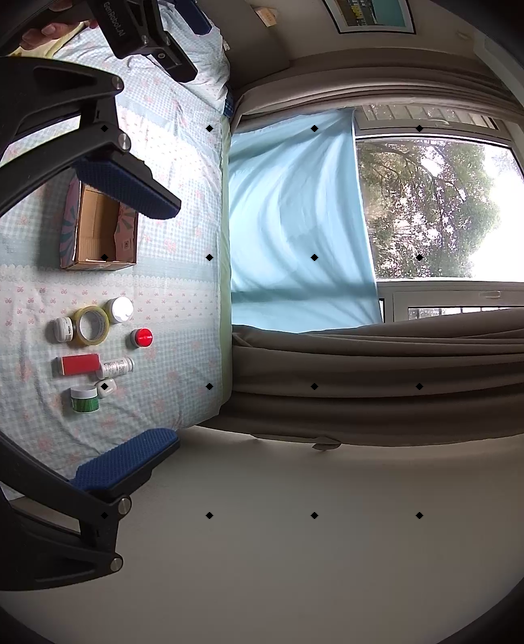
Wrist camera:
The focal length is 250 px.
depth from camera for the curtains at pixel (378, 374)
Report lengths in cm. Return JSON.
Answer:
{"estimate_cm": 81.0}
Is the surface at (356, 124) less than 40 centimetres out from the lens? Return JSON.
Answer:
{"estimate": false}
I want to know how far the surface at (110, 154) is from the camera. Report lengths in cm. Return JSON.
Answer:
{"estimate_cm": 6.1}
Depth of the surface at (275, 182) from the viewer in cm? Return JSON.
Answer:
{"estimate_cm": 119.9}
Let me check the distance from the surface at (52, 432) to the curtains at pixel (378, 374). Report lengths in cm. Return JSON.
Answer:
{"estimate_cm": 103.0}
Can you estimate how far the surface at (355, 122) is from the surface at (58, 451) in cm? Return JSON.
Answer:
{"estimate_cm": 189.5}
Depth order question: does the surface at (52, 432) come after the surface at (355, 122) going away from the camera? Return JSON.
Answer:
{"estimate": false}
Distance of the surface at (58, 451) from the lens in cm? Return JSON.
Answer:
{"estimate_cm": 40.4}
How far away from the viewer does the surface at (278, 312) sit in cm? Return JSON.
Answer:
{"estimate_cm": 123.4}
